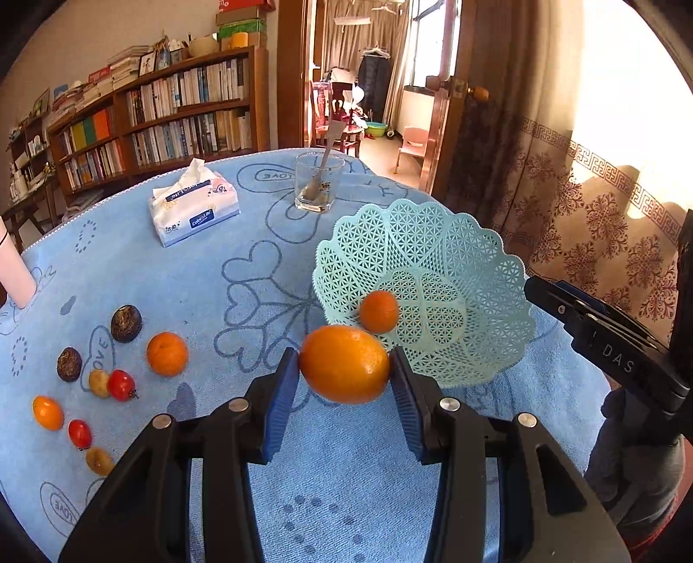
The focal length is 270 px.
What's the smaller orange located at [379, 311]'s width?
1.4 in

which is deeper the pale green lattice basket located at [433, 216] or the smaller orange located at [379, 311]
the pale green lattice basket

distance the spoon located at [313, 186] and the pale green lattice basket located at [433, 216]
6.7 in

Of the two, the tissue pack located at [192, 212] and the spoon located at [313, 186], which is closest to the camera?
the tissue pack

